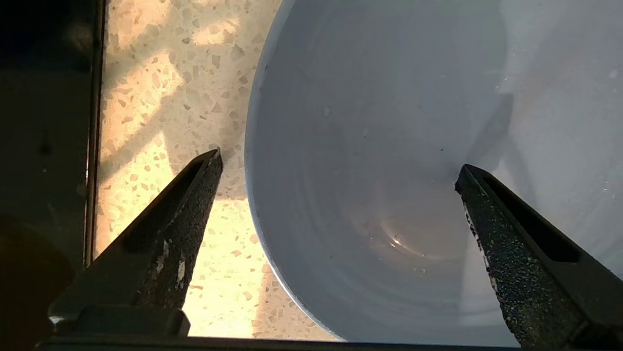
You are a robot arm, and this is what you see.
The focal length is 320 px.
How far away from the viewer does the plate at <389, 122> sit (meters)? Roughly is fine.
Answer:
0.13 meters.
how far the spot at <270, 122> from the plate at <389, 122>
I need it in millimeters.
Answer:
50 millimeters.
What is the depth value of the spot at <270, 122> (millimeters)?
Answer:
117 millimeters.
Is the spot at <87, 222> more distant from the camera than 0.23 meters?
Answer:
No.
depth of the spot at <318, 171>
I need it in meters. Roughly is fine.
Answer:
0.13 meters.
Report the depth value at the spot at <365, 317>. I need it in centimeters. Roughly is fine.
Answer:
14 centimeters.
